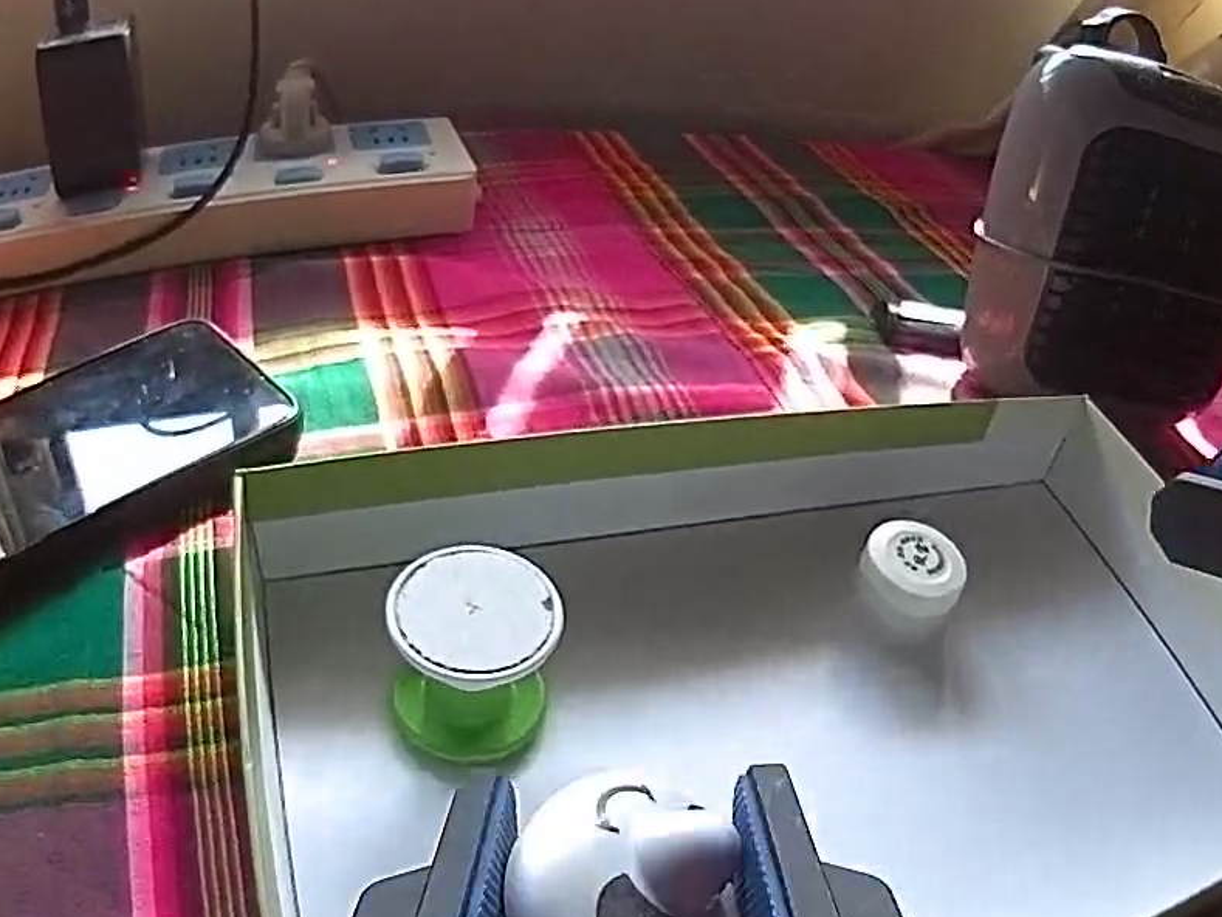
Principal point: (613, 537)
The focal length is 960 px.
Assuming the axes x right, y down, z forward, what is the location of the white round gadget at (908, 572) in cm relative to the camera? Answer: (6.9, 0.4, 22.3)
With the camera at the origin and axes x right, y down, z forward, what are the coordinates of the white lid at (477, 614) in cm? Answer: (-2.7, 1.1, 18.1)
